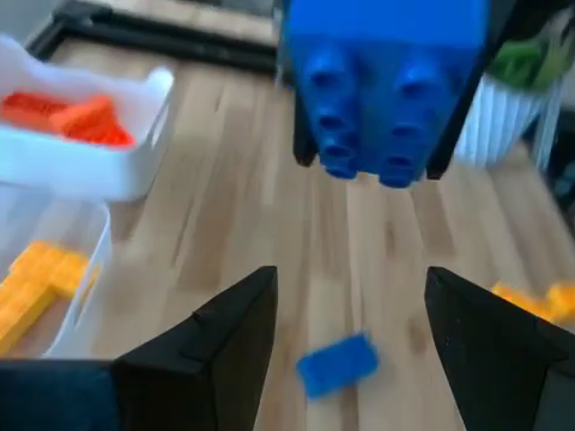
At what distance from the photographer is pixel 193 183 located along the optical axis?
0.448 meters

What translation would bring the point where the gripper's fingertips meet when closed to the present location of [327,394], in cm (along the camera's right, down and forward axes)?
(1.4, 13.0, 21.2)

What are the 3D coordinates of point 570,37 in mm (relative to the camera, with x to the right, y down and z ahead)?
(355, -223, 453)

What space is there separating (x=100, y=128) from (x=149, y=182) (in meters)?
0.087

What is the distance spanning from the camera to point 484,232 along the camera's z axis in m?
0.465

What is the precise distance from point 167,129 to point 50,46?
0.250m

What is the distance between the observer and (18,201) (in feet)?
1.291

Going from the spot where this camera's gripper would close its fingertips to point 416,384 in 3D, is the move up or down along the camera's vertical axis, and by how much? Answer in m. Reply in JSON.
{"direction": "down", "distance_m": 0.131}

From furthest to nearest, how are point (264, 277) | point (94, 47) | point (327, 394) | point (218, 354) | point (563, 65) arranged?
1. point (94, 47)
2. point (563, 65)
3. point (327, 394)
4. point (264, 277)
5. point (218, 354)

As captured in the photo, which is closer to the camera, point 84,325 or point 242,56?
point 84,325

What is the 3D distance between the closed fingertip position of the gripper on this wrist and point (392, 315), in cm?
29.0

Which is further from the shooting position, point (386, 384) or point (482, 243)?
point (482, 243)

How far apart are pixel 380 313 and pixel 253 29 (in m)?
0.541

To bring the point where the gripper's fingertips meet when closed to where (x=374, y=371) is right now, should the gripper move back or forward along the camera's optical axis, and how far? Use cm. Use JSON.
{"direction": "forward", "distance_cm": 22.7}

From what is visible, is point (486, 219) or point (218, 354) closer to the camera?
point (218, 354)

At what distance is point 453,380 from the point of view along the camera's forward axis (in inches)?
3.40

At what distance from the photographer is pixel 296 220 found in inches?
17.06

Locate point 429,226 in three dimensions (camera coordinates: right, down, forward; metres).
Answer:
(0.173, 0.014, 0.457)

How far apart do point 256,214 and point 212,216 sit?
0.047 metres

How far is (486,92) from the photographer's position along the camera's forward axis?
1.534 feet

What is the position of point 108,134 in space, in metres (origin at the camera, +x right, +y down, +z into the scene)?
(-0.195, -0.089, 0.443)

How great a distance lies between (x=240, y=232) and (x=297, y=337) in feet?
0.411

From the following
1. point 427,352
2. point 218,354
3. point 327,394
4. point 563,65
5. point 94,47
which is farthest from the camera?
point 94,47

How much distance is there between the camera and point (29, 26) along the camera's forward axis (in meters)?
0.593

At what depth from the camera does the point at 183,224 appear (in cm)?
41.0

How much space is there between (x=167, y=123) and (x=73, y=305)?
0.678 ft

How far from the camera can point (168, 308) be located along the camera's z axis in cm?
35.0
